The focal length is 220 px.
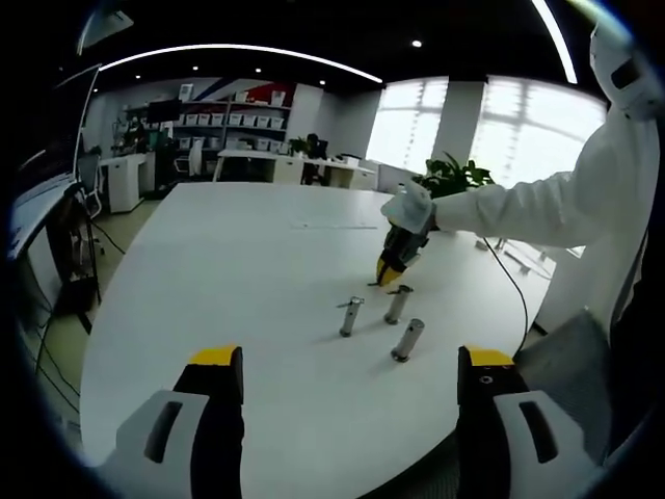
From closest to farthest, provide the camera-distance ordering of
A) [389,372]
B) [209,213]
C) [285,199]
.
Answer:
[389,372] < [209,213] < [285,199]

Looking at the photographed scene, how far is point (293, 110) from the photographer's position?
14.739 feet

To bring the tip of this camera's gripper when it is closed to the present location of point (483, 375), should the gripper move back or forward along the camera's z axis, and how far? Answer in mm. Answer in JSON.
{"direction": "back", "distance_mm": 45}

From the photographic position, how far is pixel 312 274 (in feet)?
1.35

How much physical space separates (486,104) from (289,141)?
303.4 centimetres

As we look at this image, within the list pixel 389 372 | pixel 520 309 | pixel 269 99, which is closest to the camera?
pixel 389 372

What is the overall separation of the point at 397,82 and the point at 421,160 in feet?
6.29

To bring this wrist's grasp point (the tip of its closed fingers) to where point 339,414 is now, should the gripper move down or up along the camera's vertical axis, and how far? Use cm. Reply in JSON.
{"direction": "down", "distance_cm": 10.9}

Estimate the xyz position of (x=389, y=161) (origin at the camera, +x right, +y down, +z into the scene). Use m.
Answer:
(0.772, -1.703, 3.759)

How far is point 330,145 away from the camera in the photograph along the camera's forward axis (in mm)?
5457

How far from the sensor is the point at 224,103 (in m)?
3.63

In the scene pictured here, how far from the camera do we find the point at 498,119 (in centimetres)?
188.2

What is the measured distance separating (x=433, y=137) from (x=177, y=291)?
3562 millimetres

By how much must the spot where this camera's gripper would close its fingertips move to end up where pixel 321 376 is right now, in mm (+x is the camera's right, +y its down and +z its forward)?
(-33, 83, 111)

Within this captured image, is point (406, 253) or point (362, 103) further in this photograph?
point (362, 103)

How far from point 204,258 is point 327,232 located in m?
0.34

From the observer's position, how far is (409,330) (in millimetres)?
251

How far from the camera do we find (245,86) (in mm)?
3744

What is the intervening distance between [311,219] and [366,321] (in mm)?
435

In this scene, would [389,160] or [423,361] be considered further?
[389,160]

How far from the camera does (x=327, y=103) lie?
15.830 ft

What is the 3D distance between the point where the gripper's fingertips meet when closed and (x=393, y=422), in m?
0.15

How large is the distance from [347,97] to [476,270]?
5879 millimetres

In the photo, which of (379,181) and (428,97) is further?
(428,97)

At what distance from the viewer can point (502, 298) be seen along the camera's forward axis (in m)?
0.49

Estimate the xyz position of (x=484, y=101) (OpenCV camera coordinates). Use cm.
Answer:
(182.3, -202.6, 196.1)

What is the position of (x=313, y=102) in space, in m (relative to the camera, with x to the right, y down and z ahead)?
(-0.867, -3.881, 4.623)
